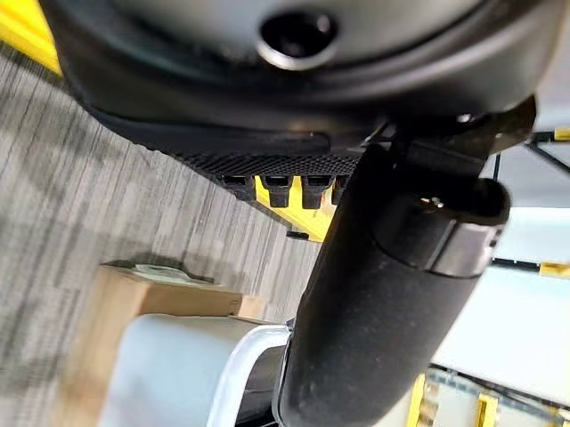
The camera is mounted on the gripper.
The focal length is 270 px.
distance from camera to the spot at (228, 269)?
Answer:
Around 90.6 cm
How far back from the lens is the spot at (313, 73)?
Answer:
Around 4.6 cm
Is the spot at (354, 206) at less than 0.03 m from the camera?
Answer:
No
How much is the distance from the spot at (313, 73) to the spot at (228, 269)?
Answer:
Around 90.9 cm
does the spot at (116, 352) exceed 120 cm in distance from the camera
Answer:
No
